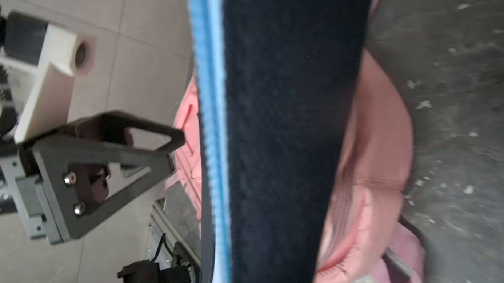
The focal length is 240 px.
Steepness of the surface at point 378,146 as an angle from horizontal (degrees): 58
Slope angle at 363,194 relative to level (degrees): 14
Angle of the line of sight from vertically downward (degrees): 51
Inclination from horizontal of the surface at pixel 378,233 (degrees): 75
